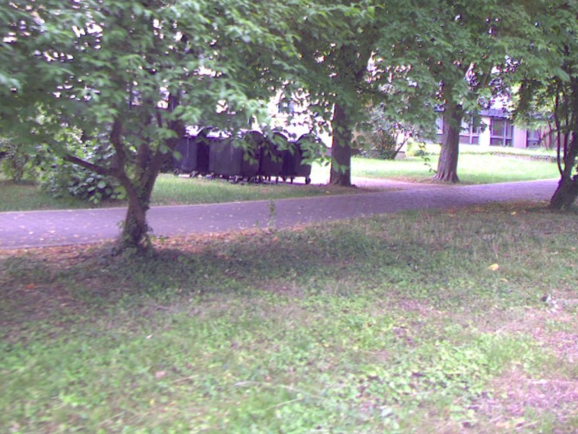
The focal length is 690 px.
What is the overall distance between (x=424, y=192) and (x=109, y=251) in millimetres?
12406

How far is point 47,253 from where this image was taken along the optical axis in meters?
6.91

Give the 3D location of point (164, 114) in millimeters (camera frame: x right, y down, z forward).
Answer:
(-714, -558, 3852)

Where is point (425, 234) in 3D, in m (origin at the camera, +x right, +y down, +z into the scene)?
(1.77, 0.20, 9.56)

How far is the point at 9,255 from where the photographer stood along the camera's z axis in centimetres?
643

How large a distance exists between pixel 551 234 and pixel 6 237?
727 cm

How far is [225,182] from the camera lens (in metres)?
16.9

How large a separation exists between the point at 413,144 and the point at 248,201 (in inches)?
1263

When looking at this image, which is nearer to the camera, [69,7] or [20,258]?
[69,7]

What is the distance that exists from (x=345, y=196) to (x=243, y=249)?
7.86m

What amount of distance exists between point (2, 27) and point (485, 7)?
4552 mm

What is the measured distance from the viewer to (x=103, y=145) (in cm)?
1251

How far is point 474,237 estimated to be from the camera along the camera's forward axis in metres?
9.58

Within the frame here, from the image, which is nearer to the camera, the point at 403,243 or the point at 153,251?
the point at 153,251

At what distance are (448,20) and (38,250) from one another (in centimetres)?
451

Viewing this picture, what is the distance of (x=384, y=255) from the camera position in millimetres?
7866

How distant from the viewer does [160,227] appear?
29.4ft

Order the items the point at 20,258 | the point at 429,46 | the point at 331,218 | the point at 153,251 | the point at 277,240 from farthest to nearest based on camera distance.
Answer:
1. the point at 331,218
2. the point at 277,240
3. the point at 153,251
4. the point at 20,258
5. the point at 429,46

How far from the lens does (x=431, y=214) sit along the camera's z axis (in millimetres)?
12286

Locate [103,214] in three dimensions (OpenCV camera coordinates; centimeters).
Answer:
(-272, -3, 988)

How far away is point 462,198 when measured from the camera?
657 inches

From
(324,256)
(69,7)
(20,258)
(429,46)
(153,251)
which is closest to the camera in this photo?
(69,7)

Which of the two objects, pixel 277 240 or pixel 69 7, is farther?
pixel 277 240
